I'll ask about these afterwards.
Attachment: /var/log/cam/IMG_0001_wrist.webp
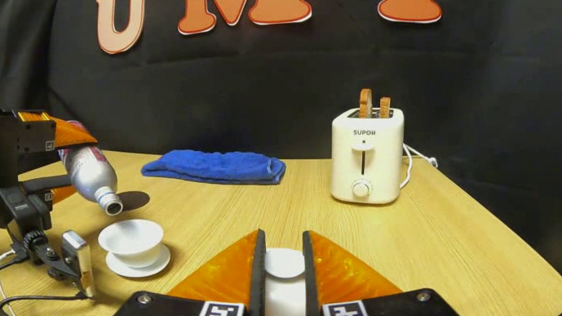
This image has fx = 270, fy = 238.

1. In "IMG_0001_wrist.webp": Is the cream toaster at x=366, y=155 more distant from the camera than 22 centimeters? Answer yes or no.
Yes
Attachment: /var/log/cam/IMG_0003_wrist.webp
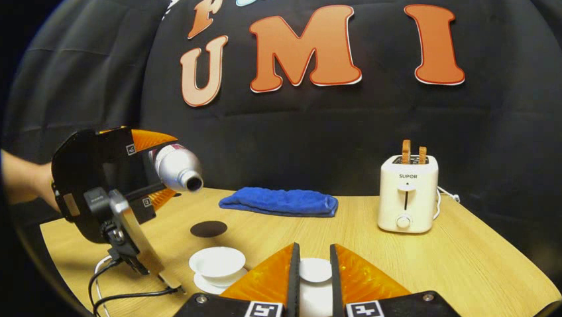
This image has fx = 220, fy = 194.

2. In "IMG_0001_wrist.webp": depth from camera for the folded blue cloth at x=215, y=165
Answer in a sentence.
Its depth is about 61.8 centimeters.
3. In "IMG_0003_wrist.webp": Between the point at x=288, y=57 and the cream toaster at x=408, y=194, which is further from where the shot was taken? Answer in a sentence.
I'd go with the point at x=288, y=57.
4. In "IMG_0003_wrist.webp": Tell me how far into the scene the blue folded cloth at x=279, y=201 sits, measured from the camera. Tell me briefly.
Close to 60.5 centimeters.
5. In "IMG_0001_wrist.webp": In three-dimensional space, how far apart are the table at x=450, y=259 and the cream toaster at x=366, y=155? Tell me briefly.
Looks like 21.9 centimeters.
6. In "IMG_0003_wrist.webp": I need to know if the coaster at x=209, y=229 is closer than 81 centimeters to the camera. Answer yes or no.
Yes
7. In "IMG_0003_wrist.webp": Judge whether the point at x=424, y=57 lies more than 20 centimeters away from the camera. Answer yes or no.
Yes
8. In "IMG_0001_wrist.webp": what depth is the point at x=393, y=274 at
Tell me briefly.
Approximately 24.7 centimeters.
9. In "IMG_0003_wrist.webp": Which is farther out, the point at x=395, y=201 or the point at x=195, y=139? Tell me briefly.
Farther: the point at x=195, y=139
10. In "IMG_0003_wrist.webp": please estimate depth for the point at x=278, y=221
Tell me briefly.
Around 51.9 centimeters.
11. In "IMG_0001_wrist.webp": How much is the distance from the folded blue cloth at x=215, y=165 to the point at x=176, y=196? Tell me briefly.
About 14.5 centimeters, straight-line.
